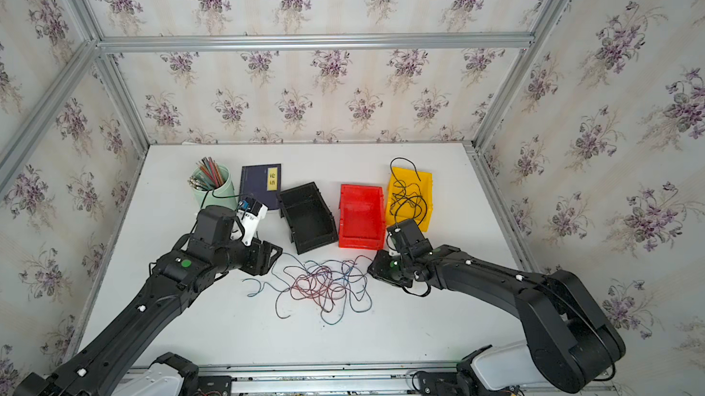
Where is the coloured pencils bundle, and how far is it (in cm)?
(207, 174), 97.8 cm
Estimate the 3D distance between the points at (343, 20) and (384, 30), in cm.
12.1
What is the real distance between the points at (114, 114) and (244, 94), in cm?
40.4
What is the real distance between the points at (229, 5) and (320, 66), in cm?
30.5
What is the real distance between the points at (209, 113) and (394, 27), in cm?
63.6
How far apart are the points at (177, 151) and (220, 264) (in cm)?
70.5
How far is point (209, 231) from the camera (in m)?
0.59
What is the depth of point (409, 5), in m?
0.93
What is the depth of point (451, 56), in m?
1.04
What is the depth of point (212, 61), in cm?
104.5
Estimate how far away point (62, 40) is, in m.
0.85
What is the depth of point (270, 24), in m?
0.96
